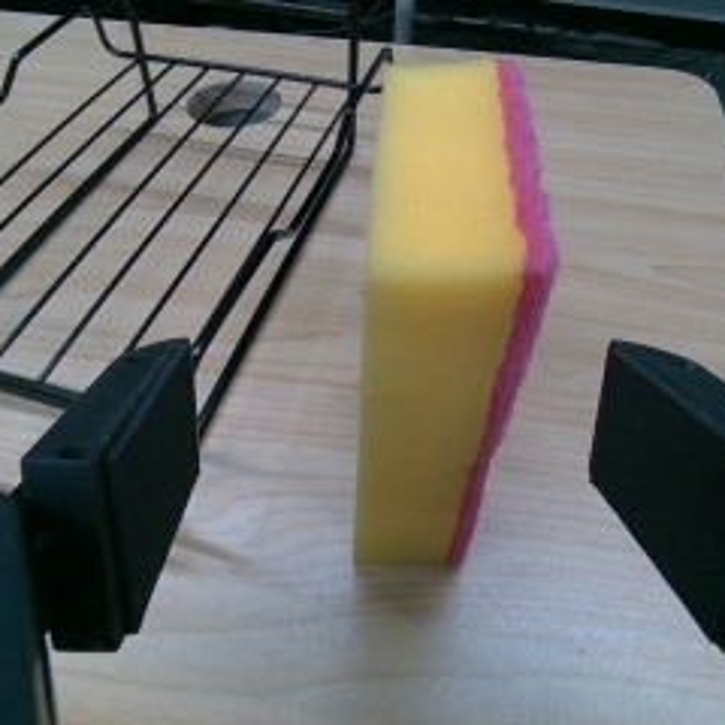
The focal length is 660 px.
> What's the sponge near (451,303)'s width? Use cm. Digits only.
2.7
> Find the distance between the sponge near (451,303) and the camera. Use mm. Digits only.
104
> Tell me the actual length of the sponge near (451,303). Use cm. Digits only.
12.7
